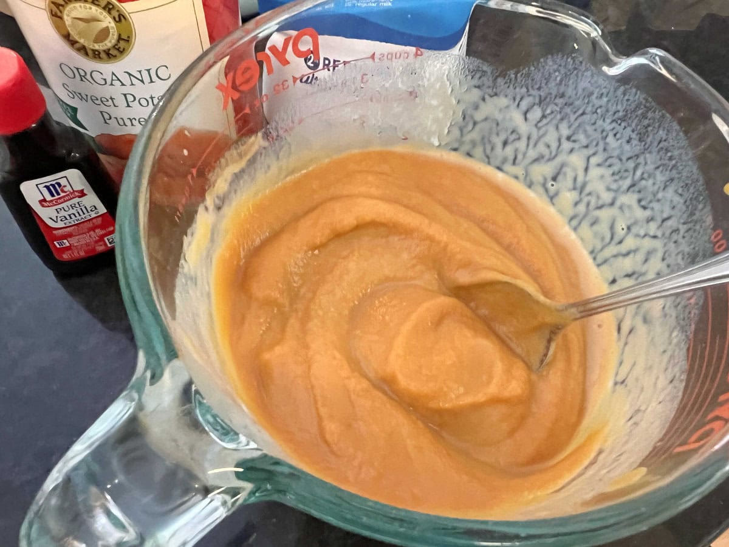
Lengthwise, the mccormick label at [69, 215] comes in at around 1.7 in.
From the image, the width of the mccormick label at [69, 215] is estimated at 1.2 in.
From the viewpoint of this photo, the mccormick label at [69, 215] is 16.2 in away.
